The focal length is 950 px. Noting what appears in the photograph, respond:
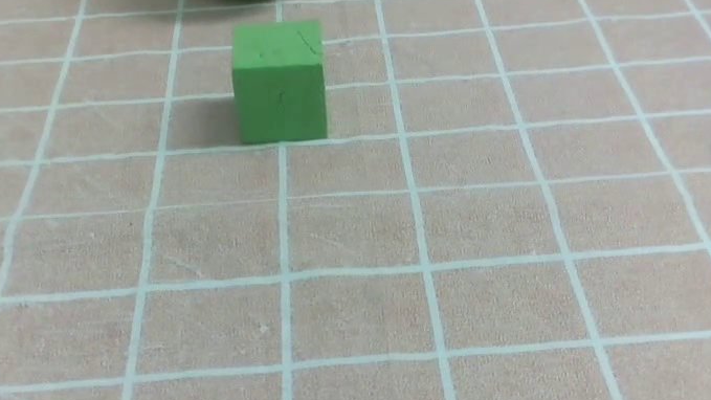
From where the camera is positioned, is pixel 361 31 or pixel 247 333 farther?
pixel 361 31

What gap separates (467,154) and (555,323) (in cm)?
9.4

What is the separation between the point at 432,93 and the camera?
40.5 centimetres

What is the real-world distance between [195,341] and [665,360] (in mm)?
146

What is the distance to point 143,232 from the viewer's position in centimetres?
34.3

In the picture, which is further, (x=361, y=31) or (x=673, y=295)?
(x=361, y=31)

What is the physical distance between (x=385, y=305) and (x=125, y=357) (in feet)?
0.279

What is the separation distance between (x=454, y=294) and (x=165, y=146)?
0.141 m

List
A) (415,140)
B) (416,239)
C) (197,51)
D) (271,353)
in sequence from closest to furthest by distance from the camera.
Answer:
(271,353)
(416,239)
(415,140)
(197,51)

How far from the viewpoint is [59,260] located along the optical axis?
0.334m

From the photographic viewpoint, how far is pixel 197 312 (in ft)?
1.020

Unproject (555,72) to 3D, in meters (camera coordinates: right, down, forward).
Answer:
(0.085, -0.054, 0.412)

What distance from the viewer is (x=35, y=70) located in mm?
435

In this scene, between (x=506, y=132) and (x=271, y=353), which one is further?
(x=506, y=132)

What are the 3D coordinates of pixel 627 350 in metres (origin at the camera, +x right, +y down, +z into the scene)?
(0.083, 0.046, 0.288)

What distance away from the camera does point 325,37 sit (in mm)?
446

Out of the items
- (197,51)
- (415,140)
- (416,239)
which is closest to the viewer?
(416,239)

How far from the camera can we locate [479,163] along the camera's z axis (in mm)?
365

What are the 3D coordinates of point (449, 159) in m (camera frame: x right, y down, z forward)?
(0.036, -0.015, 0.368)

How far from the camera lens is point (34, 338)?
0.305 meters

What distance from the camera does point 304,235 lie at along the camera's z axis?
338 mm

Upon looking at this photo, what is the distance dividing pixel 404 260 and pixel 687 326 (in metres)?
0.094

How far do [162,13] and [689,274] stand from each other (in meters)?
0.282
